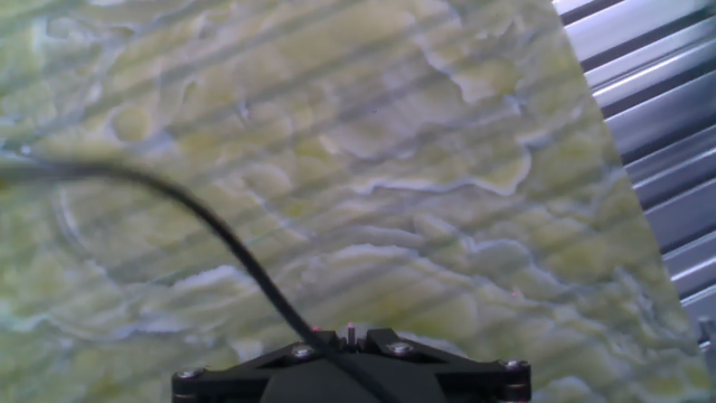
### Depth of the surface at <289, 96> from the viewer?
37.8cm.

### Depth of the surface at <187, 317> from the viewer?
37.8cm.

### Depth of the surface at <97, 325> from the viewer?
37.5cm.

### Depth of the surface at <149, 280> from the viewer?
37.6cm.

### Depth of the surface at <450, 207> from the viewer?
38.5cm.

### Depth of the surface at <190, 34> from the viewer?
37.4cm.

